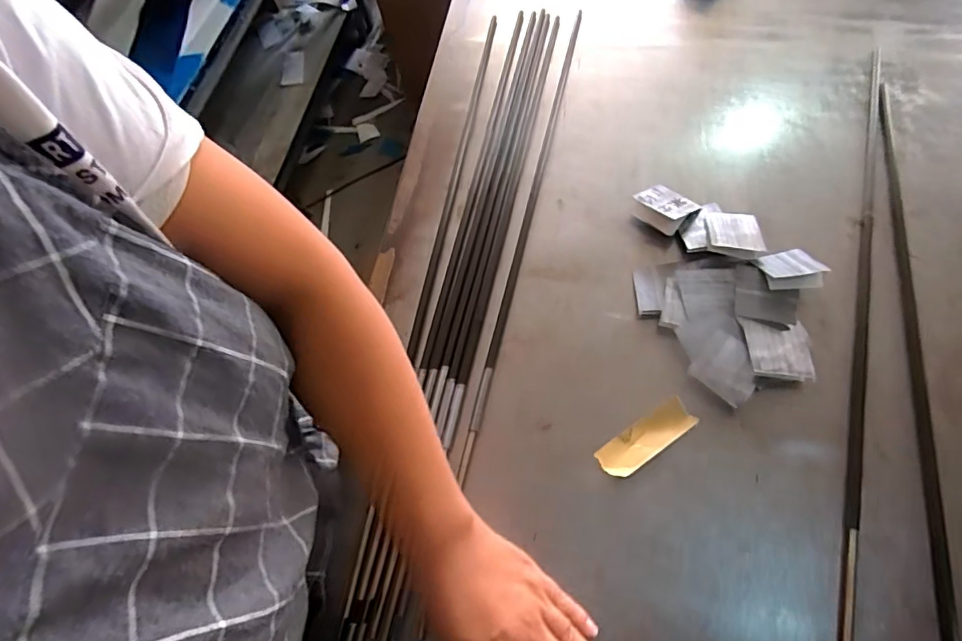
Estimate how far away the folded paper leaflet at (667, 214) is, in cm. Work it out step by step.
Edge pixels: (636, 193), (685, 222)
True size: about 6.0 cm
Size in pixels = sqrt((685 - 636)^2 + (222 - 193)^2) = 57 px
Focal length: about 510 px
Distance = focal length * true size / size in pixels = 510 * 6.0 / 57 = 53.7 cm
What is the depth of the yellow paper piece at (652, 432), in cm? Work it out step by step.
Edge pixels: (603, 471), (686, 409)
True size: about 8.8 cm
Size in pixels = sqrt((686 - 603)^2 + (471 - 409)^2) = 104 px
Distance = focal length * true size / size in pixels = 510 * 8.8 / 104 = 43.2 cm
